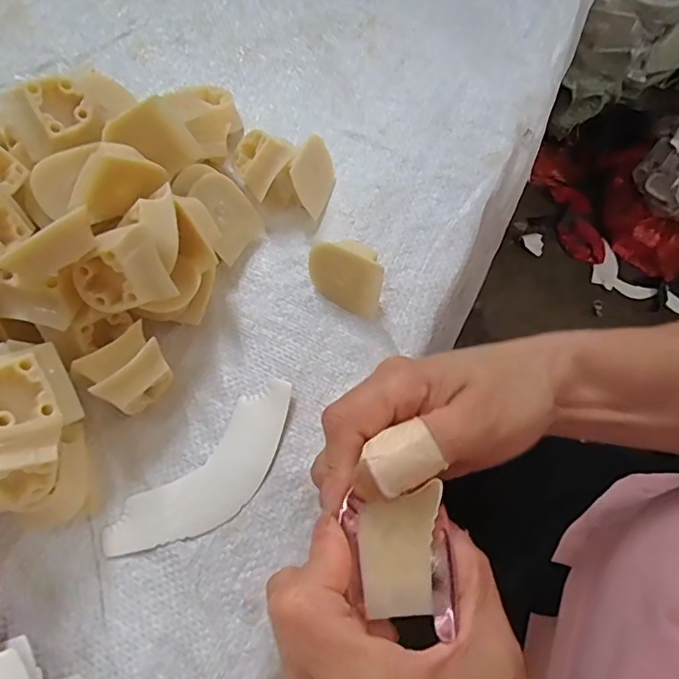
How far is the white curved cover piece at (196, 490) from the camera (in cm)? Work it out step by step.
Edges: (105, 556), (291, 390)
Real size: about 12.8 cm
Size in pixels = sqrt((291 - 105)^2 + (556 - 390)^2) = 249 px
Focal length: about 530 px
Distance from the camera = focal length * real size / size in pixels = 530 * 12.8 / 249 = 27.2 cm
